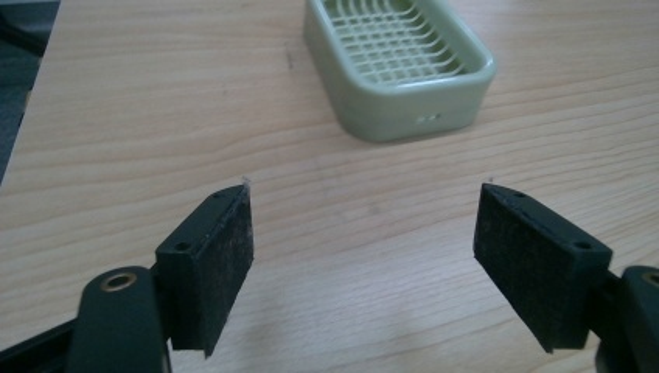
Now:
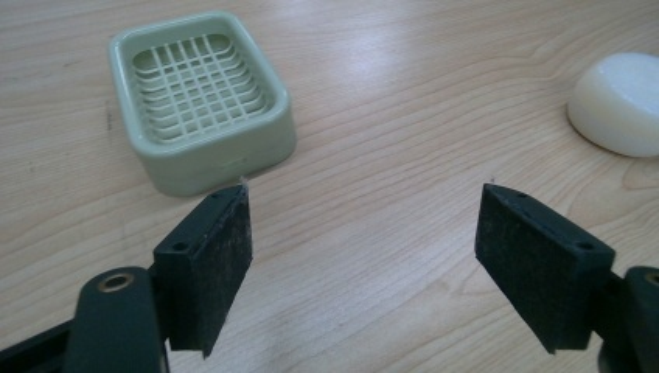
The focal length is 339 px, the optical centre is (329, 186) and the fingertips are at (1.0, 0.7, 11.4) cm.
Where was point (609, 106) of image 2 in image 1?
out of view
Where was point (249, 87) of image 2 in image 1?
[436, 50]
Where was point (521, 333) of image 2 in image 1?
out of view
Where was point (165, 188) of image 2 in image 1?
[358, 130]
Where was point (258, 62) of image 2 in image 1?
[455, 27]
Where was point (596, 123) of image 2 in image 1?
out of view
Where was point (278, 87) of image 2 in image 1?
[484, 53]
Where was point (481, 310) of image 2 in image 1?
out of view
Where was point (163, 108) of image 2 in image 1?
[354, 54]
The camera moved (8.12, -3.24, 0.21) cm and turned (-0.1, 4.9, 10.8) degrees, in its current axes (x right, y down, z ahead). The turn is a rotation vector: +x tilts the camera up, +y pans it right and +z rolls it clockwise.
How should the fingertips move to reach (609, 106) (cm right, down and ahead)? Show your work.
Same point in image 1: out of view, so can't triangulate
Depth ≈ 19.3 cm
Right of the camera ≈ 16.1 cm
Down from the camera ≈ -4.7 cm
From the fingertips = (right, down, depth) − fingertips = (16.1, -4.7, 19.3) − (1.0, 0.7, 11.4) = (15.1, -5.4, 7.9) cm
Between the fingers? no
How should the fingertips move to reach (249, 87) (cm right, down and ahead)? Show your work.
Same point in image 1: (436, 50)
Lens distortion: small
Without the rotation = (436, 50) rotated by (0.1, -4.9, -10.8) degrees = (378, 37)
Parallax in x = 378 − 249 = 129 px
Pixels from centre = 378 − 329 = 49 px
Depth = (focal length × move right − pixels from centre × move ahead) ÷ parallax = (339 × 8.12 − 49 × 0.21) ÷ 129 = (2752.68 − 10.29) ÷ 129 = 2742.39 ÷ 129 = 21.3 cm
Right of the camera = (x − centre x) × depth ÷ focal length = (249 − 329) × 21.3 ÷ 339 = -5.0 cm
Down from the camera = (y − centre y) × depth ÷ focal length = (87 − 186) × 21.3 ÷ 339 = -6.2 cm
From the fingertips = (right, down, depth) − fingertips = (-5.0, -6.2, 21.3) − (1.0, 0.7, 11.4) = (-6.0, -6.9, 9.9) cm
Between the fingers? no
